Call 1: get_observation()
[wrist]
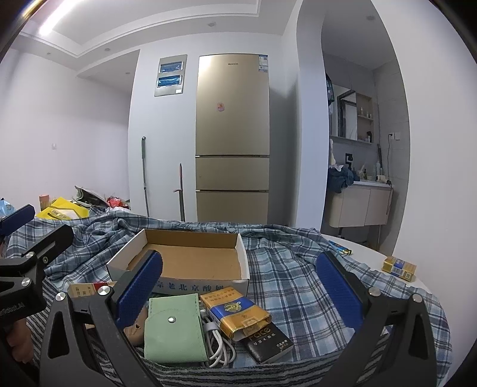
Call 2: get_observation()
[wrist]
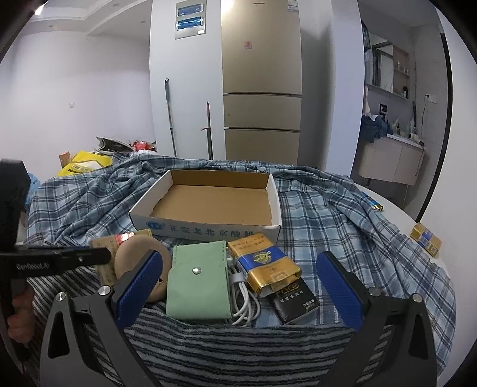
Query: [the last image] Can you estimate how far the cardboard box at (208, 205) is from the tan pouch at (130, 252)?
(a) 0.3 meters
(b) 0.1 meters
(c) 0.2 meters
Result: c
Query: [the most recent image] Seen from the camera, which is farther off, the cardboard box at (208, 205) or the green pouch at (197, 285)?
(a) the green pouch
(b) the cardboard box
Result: b
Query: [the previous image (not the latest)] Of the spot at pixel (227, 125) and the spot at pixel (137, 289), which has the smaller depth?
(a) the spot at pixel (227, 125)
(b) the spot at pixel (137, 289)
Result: b
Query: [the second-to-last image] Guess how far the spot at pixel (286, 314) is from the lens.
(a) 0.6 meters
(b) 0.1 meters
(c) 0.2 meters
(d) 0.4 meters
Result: c
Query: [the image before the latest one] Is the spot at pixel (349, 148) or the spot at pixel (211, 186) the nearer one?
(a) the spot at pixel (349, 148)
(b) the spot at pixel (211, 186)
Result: b
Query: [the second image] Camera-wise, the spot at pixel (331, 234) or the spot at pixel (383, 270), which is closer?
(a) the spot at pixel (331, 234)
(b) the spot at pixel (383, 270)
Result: b
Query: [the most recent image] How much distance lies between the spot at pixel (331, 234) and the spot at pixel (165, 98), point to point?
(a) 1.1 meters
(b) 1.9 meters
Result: b
